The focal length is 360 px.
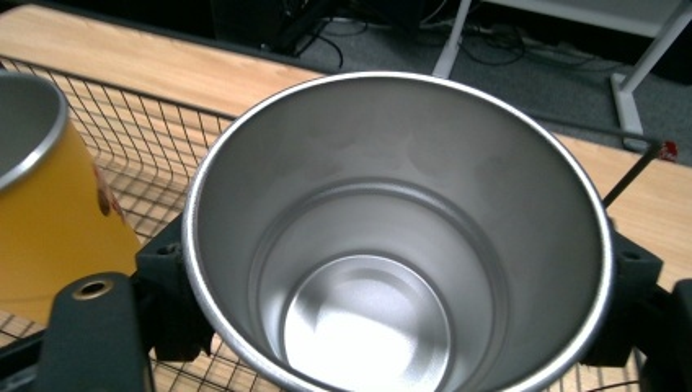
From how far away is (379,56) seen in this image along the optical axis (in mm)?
1620

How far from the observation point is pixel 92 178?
0.493 feet

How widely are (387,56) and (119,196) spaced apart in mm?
1559

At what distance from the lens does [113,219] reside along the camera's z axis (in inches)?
6.69

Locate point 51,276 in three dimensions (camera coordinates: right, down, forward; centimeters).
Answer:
(-12.2, 3.3, 14.6)

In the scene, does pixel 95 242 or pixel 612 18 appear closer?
pixel 95 242

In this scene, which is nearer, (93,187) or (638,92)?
(93,187)

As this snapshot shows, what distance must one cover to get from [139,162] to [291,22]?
4.840 feet

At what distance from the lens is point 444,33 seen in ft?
5.84

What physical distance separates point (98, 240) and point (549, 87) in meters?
1.73

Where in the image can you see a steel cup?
(390, 227)

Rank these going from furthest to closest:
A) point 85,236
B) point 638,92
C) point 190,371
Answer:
point 638,92, point 190,371, point 85,236

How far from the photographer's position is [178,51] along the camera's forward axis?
0.37 meters

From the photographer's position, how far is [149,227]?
0.23 m

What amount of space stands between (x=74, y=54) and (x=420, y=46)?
1587mm

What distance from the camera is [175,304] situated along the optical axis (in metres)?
0.07

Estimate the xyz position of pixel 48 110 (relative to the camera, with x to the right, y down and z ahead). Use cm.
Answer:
(-13.1, -3.9, 15.6)

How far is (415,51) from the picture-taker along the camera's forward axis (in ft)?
5.45
